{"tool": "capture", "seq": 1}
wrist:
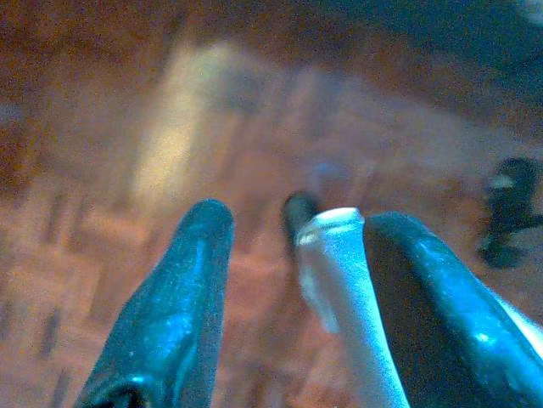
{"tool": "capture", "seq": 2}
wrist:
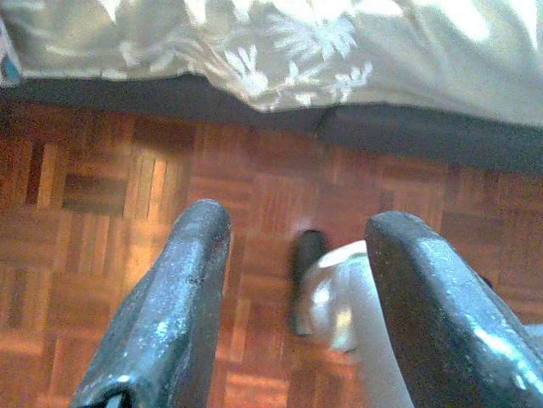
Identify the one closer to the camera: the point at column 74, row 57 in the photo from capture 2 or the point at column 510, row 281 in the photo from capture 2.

The point at column 74, row 57 in the photo from capture 2

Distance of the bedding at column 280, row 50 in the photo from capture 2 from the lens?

Approx. 12.4 inches

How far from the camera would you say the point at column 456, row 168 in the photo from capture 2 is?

Approx. 27.0 inches

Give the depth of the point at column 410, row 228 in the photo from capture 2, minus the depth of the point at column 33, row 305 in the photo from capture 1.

-21.6 inches

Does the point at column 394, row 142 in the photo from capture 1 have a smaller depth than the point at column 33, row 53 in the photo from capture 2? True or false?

False

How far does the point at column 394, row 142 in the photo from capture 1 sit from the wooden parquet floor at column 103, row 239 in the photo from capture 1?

Approx. 22.0 inches

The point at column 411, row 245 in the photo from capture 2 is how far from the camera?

Approx. 2.9 inches

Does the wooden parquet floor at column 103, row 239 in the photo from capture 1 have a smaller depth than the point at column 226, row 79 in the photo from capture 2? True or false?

False

